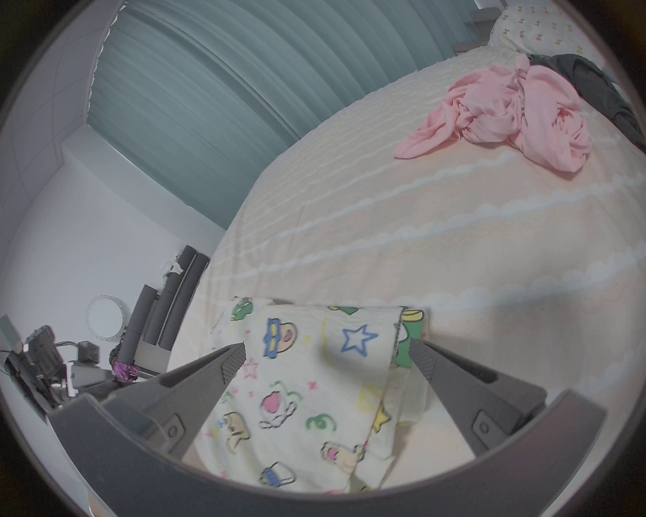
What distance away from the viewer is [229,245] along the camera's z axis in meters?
0.649

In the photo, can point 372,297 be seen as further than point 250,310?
No

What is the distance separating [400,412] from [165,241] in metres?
2.430

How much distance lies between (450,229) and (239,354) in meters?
0.195

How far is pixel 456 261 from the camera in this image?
12.5 cm

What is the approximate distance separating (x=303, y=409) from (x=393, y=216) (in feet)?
0.702

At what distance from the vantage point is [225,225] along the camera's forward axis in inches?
82.81

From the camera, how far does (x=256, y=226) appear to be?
1.723ft

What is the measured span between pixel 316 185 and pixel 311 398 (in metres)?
0.398

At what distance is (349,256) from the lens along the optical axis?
21.0cm

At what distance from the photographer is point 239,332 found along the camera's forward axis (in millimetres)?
213

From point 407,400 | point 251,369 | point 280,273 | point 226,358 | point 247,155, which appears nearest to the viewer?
point 226,358

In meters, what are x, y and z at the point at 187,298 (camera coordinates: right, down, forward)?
(-1.501, 0.445, 1.614)

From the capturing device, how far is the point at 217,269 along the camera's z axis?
59.5 cm

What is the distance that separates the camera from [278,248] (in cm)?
34.2

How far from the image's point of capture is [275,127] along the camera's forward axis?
111.6 cm

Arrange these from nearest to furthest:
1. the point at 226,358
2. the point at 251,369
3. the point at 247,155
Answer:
the point at 226,358, the point at 251,369, the point at 247,155

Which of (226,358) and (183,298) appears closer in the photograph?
(226,358)

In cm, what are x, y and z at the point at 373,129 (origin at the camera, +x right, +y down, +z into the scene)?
(13.5, -33.7, 38.2)

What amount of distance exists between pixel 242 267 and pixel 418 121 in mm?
531

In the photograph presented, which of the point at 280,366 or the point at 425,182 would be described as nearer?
the point at 280,366

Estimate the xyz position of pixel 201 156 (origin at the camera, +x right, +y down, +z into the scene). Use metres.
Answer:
(-1.146, -0.966, 1.295)

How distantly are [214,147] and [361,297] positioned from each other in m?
1.790
